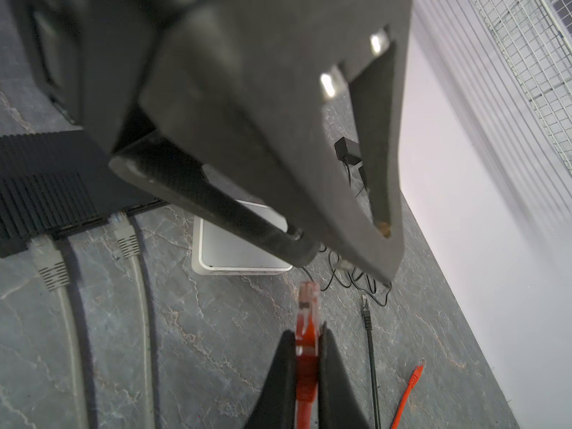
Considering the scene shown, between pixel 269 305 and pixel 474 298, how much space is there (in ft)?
1.773

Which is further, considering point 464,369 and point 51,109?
point 464,369

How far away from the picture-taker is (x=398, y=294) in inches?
16.21

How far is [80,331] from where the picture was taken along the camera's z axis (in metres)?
0.180

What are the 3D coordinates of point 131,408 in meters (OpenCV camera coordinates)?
(-0.106, 0.125, 0.180)

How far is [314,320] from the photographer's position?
0.285 feet

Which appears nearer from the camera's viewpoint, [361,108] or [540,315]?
[361,108]

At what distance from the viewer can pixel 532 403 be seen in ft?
1.693

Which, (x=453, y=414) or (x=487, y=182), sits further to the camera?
(x=487, y=182)

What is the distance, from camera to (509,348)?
0.517 m

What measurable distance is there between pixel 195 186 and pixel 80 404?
0.179 m

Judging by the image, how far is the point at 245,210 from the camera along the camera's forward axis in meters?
0.096

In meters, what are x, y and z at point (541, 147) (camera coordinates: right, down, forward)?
(0.473, -0.117, 0.407)

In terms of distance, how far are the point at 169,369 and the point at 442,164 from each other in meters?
0.587

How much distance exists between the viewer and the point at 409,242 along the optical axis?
19.57 inches

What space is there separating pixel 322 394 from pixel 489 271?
626mm

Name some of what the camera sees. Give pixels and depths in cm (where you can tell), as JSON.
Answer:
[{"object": "orange plug", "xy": [307, 297], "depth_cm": 9.1}, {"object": "white box", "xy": [231, 252]}]

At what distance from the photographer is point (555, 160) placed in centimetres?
39.9
